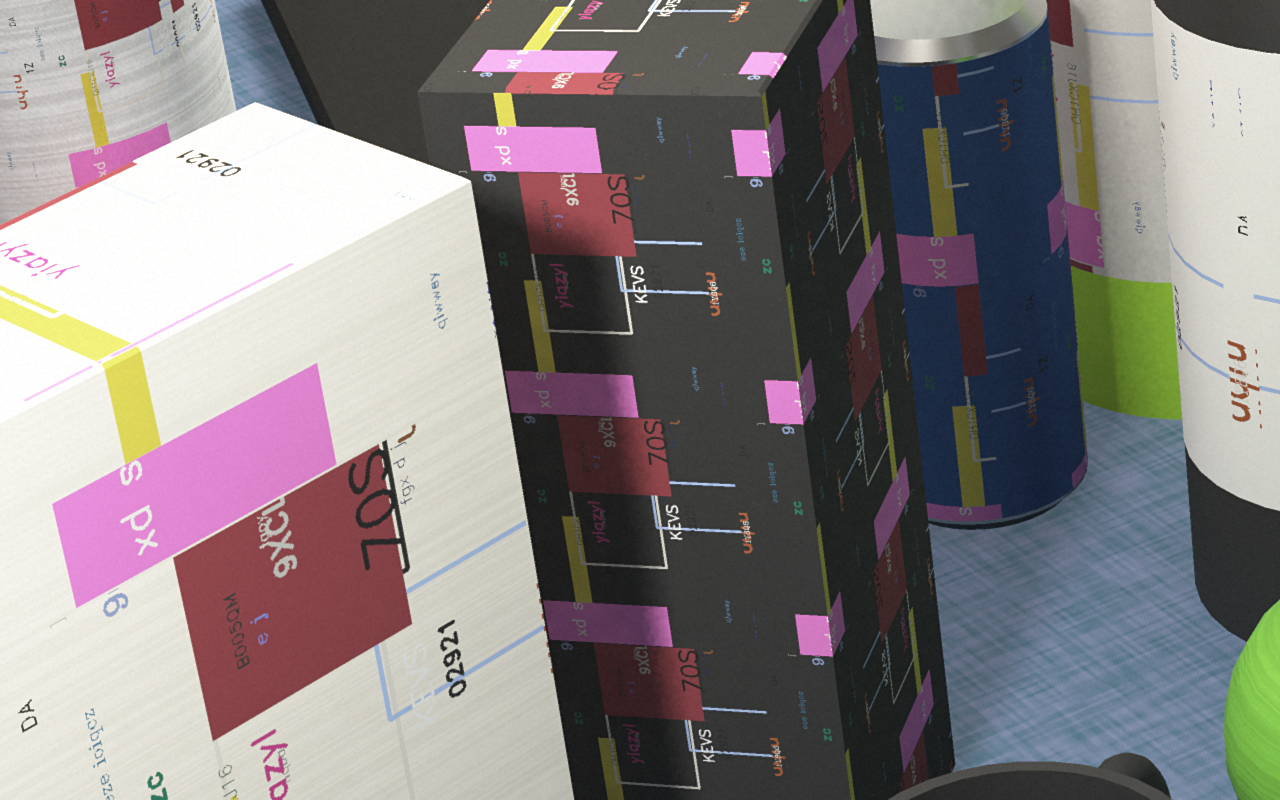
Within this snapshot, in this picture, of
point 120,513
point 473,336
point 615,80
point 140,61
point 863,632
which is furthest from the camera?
point 140,61

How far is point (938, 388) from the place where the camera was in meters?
0.98

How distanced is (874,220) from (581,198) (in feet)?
0.26

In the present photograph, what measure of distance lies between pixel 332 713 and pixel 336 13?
62.9 centimetres

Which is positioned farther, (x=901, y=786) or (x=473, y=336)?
(x=901, y=786)

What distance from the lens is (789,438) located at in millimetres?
792

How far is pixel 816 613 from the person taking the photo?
81.1 centimetres

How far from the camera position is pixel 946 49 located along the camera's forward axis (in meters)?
0.94

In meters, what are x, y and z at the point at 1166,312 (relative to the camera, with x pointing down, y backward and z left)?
(-0.022, -1.024, -0.134)

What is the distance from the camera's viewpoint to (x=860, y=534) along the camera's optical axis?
0.83 meters

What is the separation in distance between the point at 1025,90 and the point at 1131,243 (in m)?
0.08

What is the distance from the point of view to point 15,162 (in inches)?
40.98

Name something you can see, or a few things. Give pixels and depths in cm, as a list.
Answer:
- can [983,255]: 96.2 cm

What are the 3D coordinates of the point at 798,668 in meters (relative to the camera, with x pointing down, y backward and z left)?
(0.055, -0.819, -0.032)

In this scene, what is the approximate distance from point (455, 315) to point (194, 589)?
69mm

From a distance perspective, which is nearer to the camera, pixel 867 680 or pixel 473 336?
pixel 473 336

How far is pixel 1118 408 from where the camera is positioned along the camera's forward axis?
104.5 cm

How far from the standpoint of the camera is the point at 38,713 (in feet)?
2.20
